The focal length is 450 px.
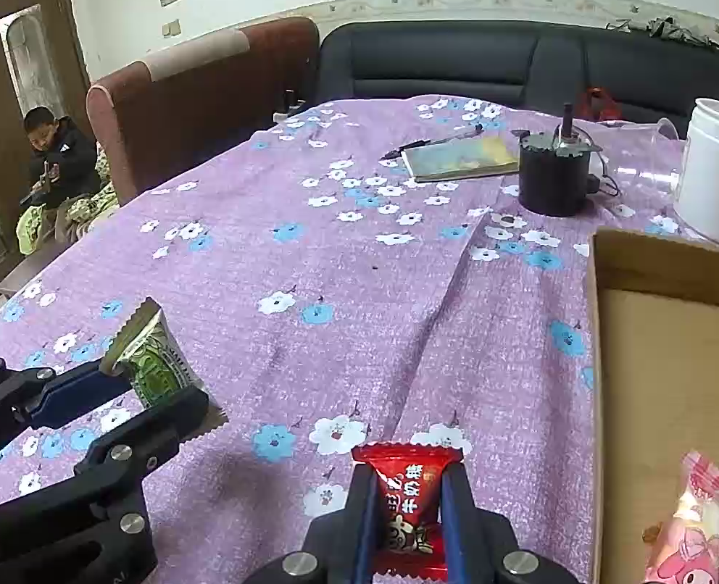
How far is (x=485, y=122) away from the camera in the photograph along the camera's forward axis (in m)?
0.517

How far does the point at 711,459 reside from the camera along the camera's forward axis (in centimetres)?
14.0

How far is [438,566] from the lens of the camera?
9.7cm

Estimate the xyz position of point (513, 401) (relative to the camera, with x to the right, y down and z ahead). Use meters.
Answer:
(0.071, 0.049, 0.191)

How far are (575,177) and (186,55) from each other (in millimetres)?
1420

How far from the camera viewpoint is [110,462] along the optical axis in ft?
0.369

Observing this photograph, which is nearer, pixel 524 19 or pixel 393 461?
pixel 393 461

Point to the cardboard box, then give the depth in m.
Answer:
[709, 285], 0.208 m

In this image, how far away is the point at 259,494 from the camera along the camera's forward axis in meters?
0.178

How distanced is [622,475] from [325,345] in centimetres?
16.6

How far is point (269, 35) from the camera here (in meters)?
1.522

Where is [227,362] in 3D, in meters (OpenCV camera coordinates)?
(-0.077, 0.039, 0.248)

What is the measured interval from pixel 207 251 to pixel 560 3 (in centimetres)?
151.5

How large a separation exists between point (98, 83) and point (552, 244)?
4.568 ft

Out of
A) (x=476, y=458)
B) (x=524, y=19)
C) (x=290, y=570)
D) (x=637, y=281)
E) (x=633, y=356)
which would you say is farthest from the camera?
(x=524, y=19)

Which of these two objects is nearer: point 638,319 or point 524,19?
point 638,319

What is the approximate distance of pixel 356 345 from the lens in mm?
243

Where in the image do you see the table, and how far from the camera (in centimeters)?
(340, 277), 29.5 centimeters

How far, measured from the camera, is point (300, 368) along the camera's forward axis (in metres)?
0.237
